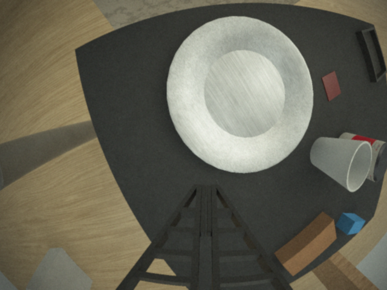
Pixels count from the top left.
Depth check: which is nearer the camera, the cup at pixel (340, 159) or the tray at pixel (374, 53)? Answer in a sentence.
The cup is closer.

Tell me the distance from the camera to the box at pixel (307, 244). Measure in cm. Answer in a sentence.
That's 26.6 centimetres.

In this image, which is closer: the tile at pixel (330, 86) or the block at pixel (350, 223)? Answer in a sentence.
It's the tile.

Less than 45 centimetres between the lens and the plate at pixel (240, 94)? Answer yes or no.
Yes.

